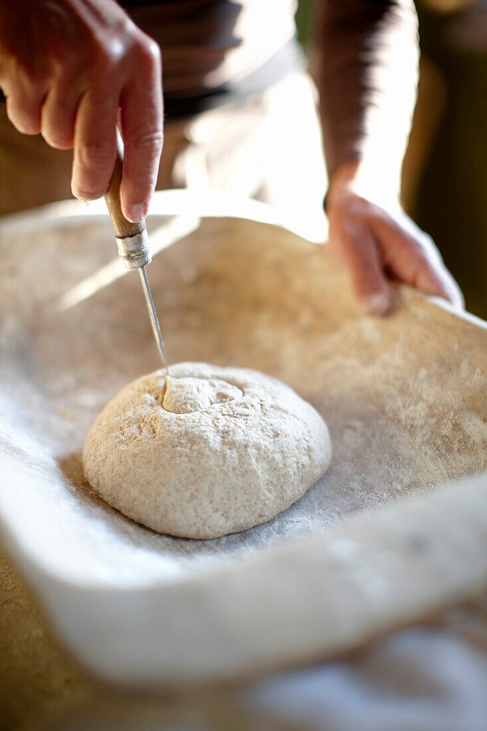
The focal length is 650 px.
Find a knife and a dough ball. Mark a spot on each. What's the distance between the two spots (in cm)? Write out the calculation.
Knife: at (133, 244), depth ≈ 43.9 cm
Dough ball: at (205, 450), depth ≈ 42.3 cm
Gap in the image plane ≈ 14.6 cm
Depth gap = 43.9 − 42.3 = 1.6 cm
Total distance = √(gap in the image plane² + depth gap²) = √(14.6² + 1.6²) = 14.7 cm
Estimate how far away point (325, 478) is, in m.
0.471
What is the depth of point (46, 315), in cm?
61.5
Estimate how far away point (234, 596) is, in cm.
28.6
